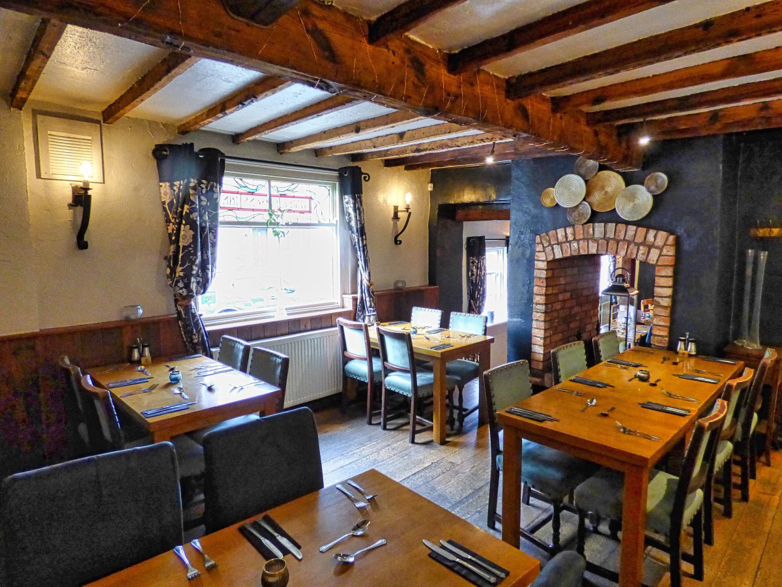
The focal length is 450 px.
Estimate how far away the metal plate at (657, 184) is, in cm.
347.3
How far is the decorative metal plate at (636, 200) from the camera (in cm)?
371.6
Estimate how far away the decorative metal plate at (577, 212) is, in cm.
385.8
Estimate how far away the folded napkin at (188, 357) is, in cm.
340.3
